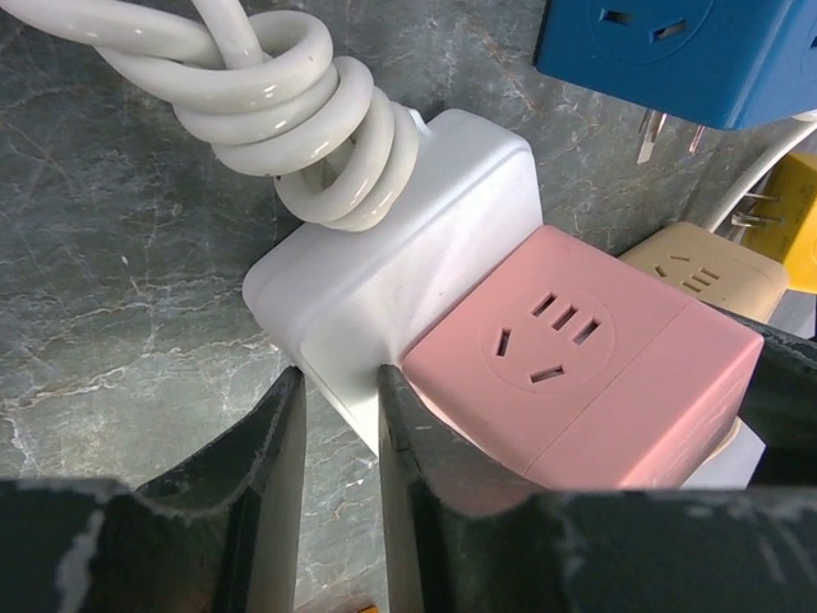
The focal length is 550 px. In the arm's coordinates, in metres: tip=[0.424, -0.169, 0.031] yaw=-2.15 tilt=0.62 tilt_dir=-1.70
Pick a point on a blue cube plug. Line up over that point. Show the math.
Blue cube plug: at (730, 64)
Spot straight below the gripper: (339, 377)
Gap right in the image: about 0.080 m
Gap up in the image: about 0.075 m
Image right, in the arm's axes = (cos(yaw), sin(yaw)) = (cos(-2.15), sin(-2.15)) = (-0.547, -0.837)
Image up, in the arm's axes = (-sin(yaw), cos(yaw)) = (0.837, -0.547)
Move = gap right * image right + gap up * image up = 0.080 * (-0.547, -0.837) + 0.075 * (0.837, -0.547) = (0.019, -0.108) m
Goal = tip + move = (0.424, -0.169) + (0.019, -0.108) = (0.443, -0.277) m
Length of the move = sqrt(0.019^2 + (-0.108)^2) = 0.110 m
Already lined up (within 0.02 m)? 0.110 >= 0.02, so no
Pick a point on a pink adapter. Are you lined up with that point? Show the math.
Pink adapter: at (580, 367)
Spot straight below the gripper: (339, 377)
Gap right in the image: about 0.043 m
Gap up in the image: about 0.013 m
Image right, in the arm's axes = (cos(yaw), sin(yaw)) = (cos(-2.15), sin(-2.15)) = (-0.547, -0.837)
Image up, in the arm's axes = (-sin(yaw), cos(yaw)) = (0.837, -0.547)
Move = gap right * image right + gap up * image up = 0.043 * (-0.547, -0.837) + 0.013 * (0.837, -0.547) = (-0.013, -0.043) m
Goal = tip + move = (0.424, -0.169) + (-0.013, -0.043) = (0.411, -0.212) m
Length of the move = sqrt((-0.013)^2 + (-0.043)^2) = 0.045 m
Lined up (within 0.02 m)? 0.045 >= 0.02, so no
